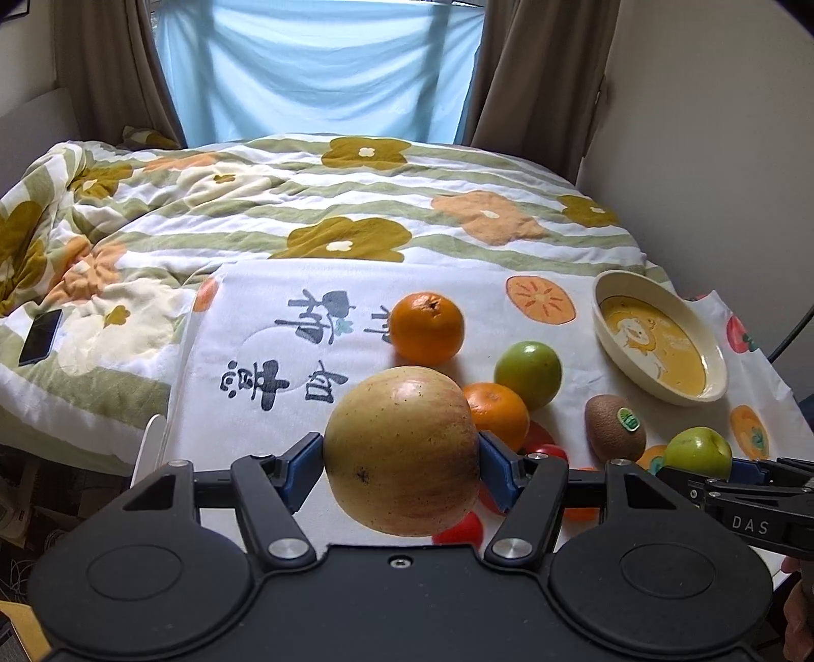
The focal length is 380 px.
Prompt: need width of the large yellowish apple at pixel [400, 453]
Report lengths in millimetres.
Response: about 53 mm

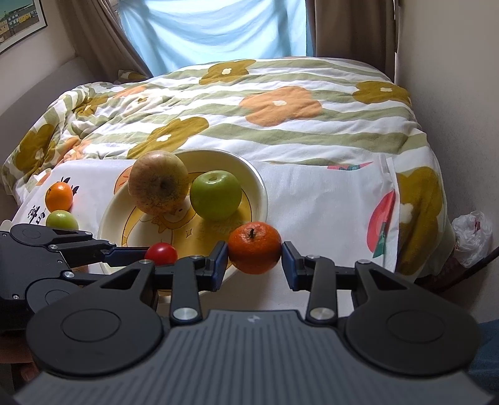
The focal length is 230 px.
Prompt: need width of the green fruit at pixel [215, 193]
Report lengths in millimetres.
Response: about 53 mm

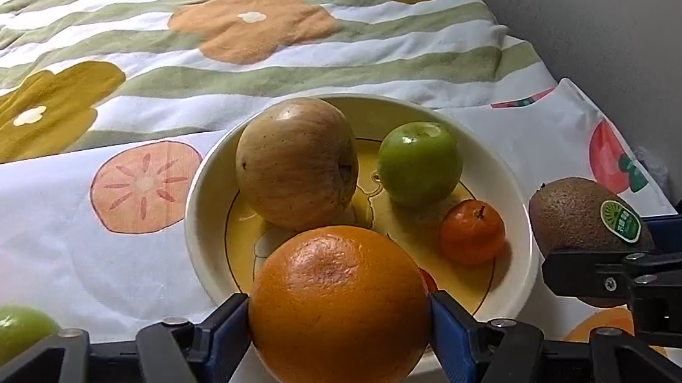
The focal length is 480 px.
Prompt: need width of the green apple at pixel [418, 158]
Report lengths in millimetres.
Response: about 51 mm

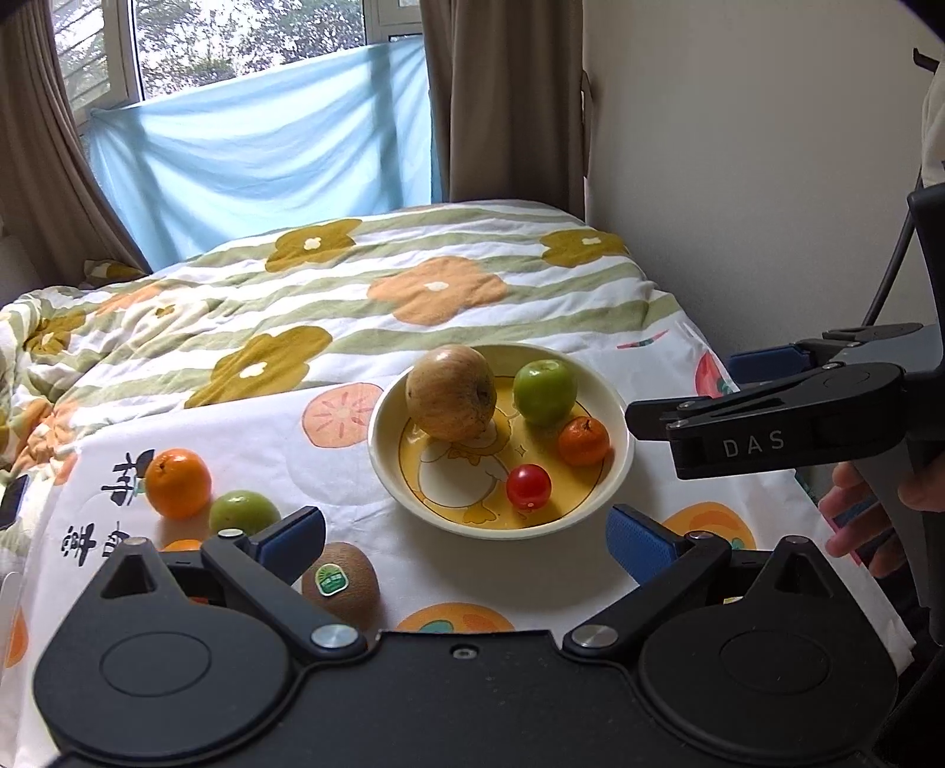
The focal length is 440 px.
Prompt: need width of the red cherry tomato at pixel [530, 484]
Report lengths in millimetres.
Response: about 31 mm

